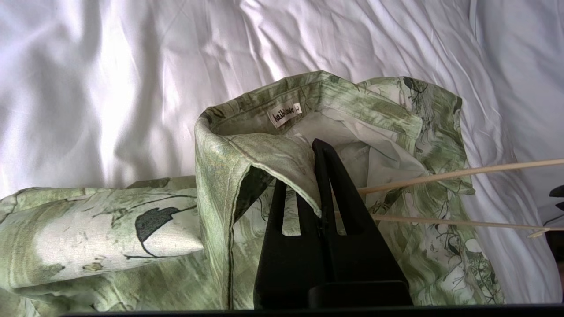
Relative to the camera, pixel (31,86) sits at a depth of 8.5 in.
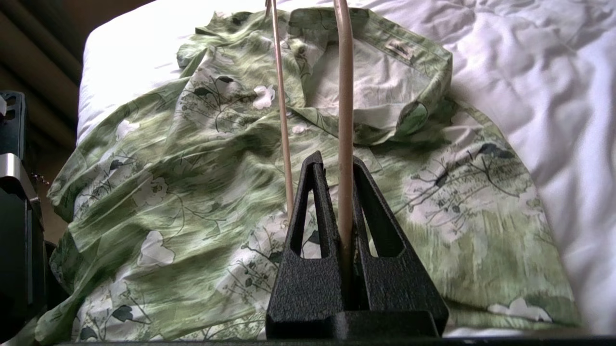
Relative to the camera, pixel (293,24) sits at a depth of 19.7 in.
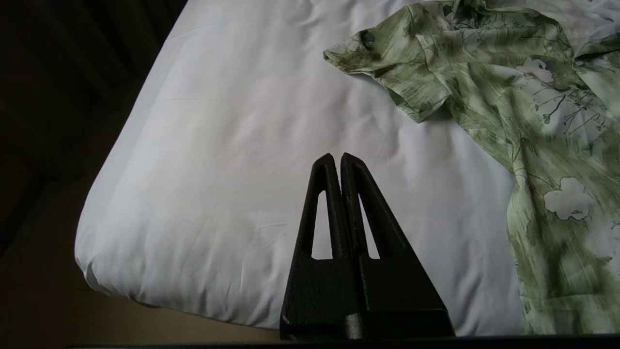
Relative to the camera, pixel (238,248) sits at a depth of 12.2 in.
